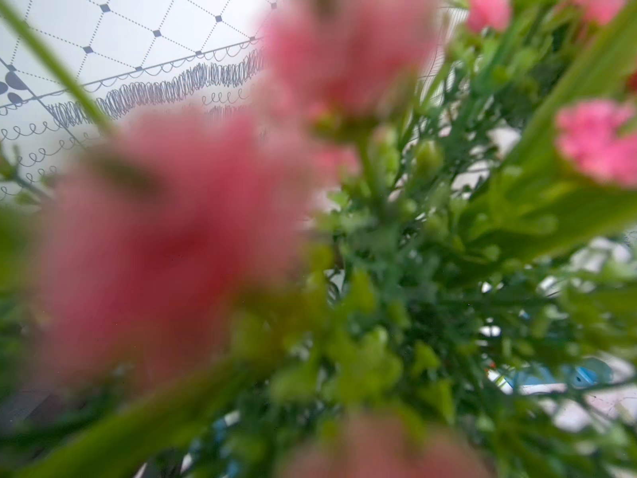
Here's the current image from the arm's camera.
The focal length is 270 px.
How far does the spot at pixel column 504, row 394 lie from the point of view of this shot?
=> Estimated at 7.7cm.
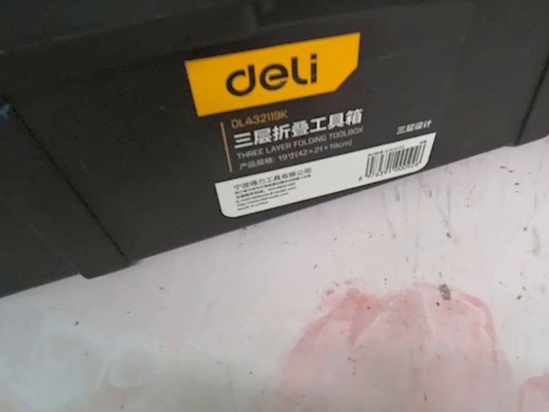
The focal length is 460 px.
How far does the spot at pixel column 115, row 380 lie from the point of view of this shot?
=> Estimated at 16.6cm.
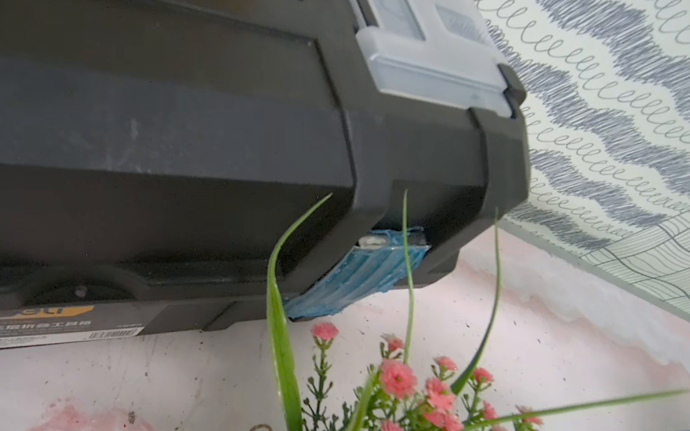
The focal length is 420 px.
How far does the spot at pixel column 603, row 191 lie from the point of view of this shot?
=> Estimated at 55.0cm.
